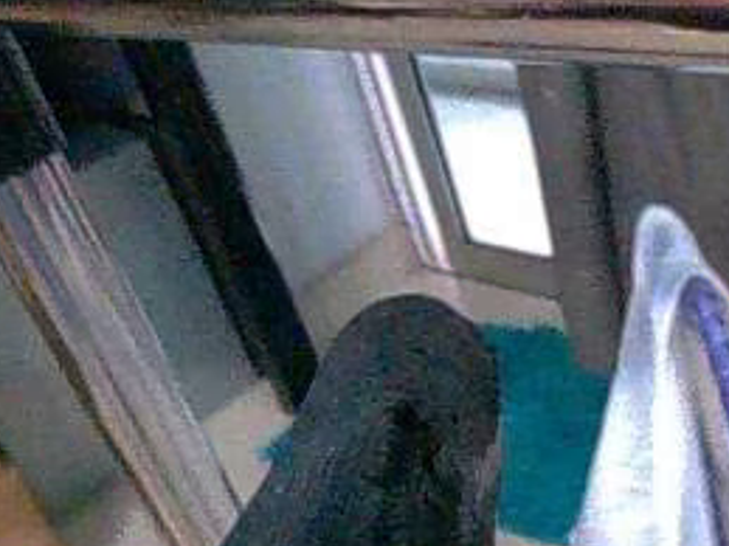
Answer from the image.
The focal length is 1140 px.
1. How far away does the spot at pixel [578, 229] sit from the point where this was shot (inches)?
47.5 inches
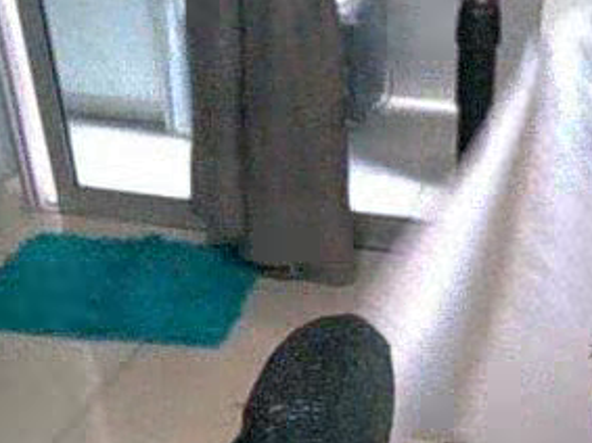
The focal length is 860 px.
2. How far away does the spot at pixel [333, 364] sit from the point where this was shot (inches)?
3.3 inches
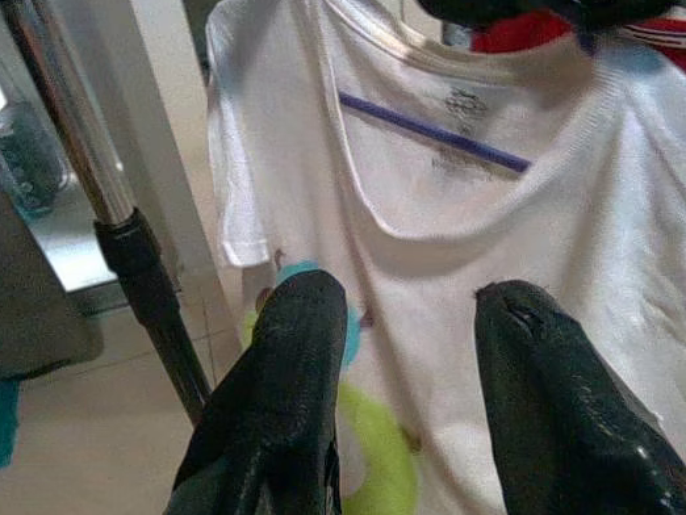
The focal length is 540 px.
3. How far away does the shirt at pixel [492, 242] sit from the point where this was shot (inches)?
11.9 inches
